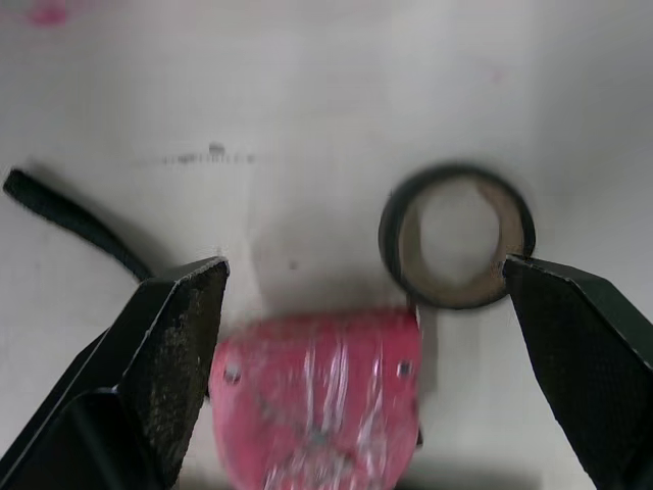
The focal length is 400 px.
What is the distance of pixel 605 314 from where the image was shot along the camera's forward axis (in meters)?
0.065

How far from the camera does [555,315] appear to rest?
0.077 m

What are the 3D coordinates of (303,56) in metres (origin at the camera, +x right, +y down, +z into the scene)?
(-0.005, -0.047, 0.101)

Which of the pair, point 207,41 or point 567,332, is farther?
point 207,41

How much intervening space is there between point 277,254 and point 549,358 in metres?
0.070

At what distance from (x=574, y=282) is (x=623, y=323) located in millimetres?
11

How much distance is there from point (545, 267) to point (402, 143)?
4.8 cm

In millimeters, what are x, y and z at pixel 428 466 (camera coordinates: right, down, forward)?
(34, 73, 128)

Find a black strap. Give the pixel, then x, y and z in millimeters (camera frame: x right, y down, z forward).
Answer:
(71, 218), at (-67, -6, 105)

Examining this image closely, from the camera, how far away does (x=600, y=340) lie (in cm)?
6.5

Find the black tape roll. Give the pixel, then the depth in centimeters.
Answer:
[455, 236], 11.4 centimeters

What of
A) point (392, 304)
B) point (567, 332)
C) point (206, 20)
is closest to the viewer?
point (567, 332)

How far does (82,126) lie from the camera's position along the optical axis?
10.0cm

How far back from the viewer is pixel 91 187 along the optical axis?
0.104m

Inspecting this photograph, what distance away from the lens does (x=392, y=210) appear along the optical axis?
112 millimetres

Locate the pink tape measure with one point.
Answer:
(317,393)

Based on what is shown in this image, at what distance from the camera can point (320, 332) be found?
0.106m

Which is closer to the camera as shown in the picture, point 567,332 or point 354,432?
point 567,332

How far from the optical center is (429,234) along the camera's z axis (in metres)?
0.114

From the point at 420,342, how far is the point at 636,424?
5.4 cm
